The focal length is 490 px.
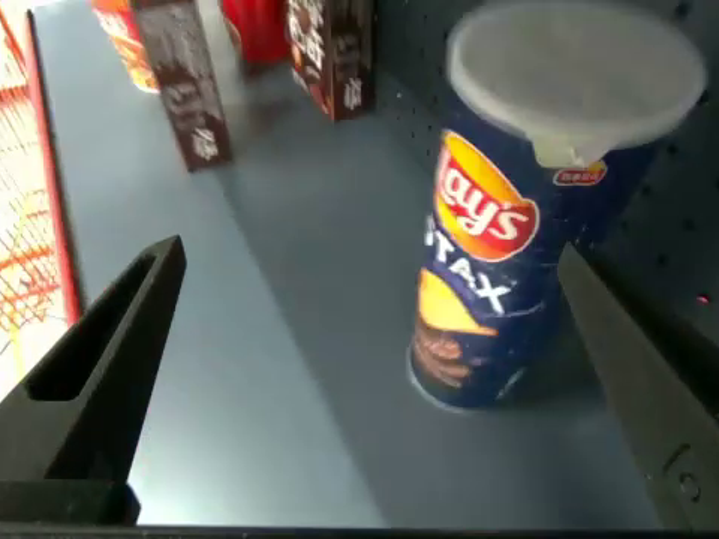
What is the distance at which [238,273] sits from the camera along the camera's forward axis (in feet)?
1.204

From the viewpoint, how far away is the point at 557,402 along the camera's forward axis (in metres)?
0.309

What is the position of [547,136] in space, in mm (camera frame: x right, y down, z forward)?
(54, -38, 142)

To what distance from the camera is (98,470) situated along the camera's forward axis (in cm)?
7.7

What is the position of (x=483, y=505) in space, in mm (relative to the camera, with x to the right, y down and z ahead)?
(68, 129, 274)

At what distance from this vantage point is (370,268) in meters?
0.366

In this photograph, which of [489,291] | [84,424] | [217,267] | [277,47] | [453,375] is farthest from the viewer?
[277,47]

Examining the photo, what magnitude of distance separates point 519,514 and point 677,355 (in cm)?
22.1

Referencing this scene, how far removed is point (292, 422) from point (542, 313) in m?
0.163

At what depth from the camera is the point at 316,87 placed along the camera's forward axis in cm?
44.4

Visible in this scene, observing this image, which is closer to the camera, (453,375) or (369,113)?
(453,375)

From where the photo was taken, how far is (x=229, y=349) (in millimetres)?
327

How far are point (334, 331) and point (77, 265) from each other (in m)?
0.212

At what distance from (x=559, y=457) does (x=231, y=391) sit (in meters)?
0.199

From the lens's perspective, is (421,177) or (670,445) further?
(421,177)

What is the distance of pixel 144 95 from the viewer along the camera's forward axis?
52.2 cm

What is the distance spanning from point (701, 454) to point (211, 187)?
0.406m

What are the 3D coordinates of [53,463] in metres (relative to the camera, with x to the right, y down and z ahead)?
(-0.041, 0.026, 0.065)

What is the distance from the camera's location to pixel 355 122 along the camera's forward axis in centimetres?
47.0

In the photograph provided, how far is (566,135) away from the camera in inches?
5.50

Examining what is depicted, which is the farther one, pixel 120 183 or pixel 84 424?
pixel 120 183

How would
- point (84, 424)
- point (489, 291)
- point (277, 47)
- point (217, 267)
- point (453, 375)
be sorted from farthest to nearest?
point (277, 47)
point (217, 267)
point (453, 375)
point (489, 291)
point (84, 424)

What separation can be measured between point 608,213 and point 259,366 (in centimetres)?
22.7
